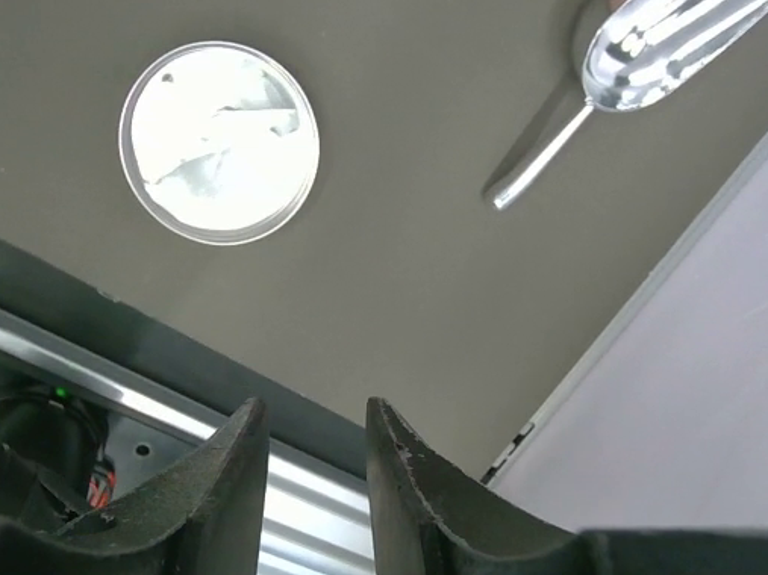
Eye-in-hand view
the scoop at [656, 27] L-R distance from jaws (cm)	15.3 to the right
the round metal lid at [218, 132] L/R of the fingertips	left
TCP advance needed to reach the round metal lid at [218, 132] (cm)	16.0
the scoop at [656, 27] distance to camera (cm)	26.8
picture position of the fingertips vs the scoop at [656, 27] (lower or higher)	lower
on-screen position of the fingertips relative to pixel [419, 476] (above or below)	above
